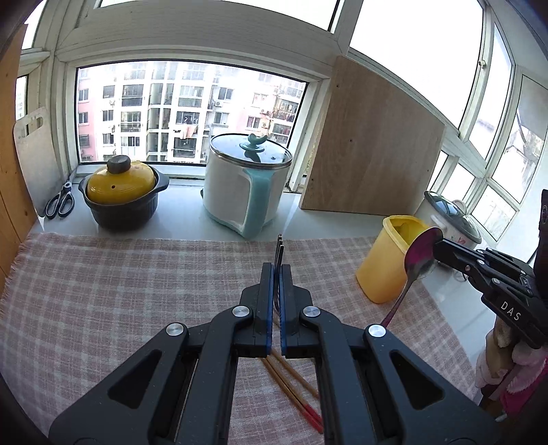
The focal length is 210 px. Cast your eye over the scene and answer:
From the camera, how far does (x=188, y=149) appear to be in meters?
0.51

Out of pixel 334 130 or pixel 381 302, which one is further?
pixel 334 130

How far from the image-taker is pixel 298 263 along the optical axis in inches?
15.24

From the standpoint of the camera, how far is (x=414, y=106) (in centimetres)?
47.9

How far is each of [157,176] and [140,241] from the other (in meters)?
0.13

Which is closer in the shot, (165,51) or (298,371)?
(298,371)

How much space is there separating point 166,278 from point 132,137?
399 mm

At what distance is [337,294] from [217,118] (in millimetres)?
490

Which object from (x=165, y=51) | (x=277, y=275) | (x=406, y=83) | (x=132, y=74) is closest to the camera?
(x=277, y=275)

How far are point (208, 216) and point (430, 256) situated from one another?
398 mm

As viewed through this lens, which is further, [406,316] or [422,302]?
[422,302]

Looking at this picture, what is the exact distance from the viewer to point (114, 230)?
0.31 m

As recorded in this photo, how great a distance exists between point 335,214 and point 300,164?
171mm

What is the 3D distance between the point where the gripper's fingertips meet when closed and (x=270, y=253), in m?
0.26

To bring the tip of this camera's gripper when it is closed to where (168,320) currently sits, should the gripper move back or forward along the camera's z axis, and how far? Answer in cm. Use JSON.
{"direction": "forward", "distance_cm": 10.3}

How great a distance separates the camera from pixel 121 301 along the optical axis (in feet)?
0.73

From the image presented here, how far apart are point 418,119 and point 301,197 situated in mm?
467

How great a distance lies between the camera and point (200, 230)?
390 millimetres

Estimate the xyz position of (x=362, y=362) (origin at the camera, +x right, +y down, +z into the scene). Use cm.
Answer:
(3.3, 5.5, 6.0)

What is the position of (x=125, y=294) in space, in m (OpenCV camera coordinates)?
(-0.217, 0.114, 0.235)

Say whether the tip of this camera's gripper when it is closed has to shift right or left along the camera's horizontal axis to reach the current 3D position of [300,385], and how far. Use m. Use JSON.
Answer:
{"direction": "right", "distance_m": 0.033}

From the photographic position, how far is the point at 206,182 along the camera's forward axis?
39.5 centimetres

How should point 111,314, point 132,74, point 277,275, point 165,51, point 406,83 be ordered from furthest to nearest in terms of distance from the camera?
point 406,83
point 132,74
point 165,51
point 111,314
point 277,275

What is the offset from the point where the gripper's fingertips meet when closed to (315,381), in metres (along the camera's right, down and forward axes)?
(0.054, 0.185, 0.084)

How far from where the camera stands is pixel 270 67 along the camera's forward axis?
1.296 feet

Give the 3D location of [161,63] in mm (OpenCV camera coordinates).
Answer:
(-266, -360, 343)

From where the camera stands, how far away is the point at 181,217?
40.2 centimetres
